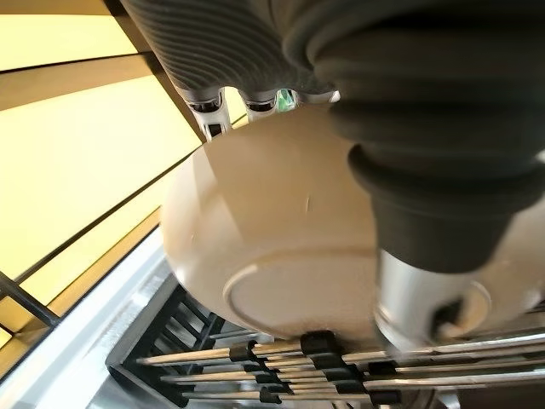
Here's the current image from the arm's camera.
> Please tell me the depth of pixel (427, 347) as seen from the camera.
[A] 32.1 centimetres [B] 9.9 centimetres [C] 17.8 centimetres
[B] 9.9 centimetres
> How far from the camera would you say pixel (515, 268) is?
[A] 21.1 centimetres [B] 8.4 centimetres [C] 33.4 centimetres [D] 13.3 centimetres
[B] 8.4 centimetres
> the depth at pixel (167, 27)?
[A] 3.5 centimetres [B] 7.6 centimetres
[B] 7.6 centimetres
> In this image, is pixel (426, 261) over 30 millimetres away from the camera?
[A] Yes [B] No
[A] Yes
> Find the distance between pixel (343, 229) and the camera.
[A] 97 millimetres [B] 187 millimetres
[A] 97 millimetres
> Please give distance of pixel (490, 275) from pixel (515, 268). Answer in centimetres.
0.7 centimetres
